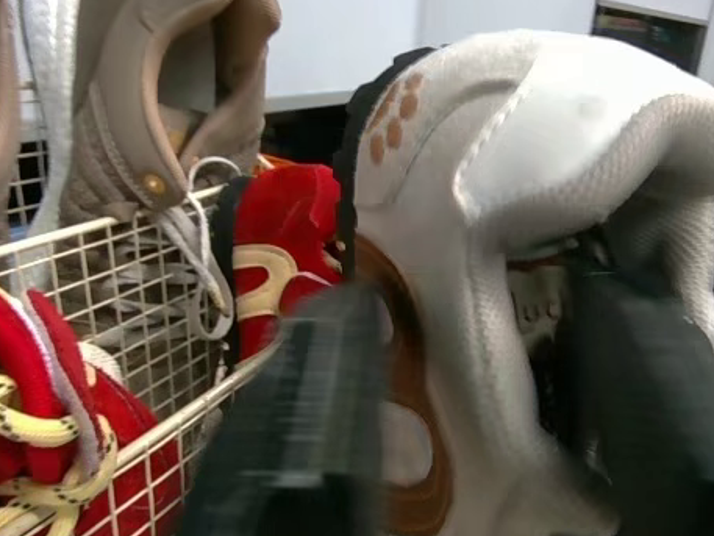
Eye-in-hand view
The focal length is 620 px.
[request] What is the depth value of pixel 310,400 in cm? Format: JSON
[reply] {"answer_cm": 6.5}
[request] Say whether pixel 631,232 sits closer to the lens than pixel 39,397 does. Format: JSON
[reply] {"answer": true}
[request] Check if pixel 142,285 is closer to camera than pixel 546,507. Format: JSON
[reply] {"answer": false}
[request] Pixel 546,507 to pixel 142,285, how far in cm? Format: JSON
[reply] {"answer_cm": 22.3}
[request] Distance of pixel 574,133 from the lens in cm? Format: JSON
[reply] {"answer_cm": 7.4}
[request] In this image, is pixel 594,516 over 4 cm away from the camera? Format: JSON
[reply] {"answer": true}
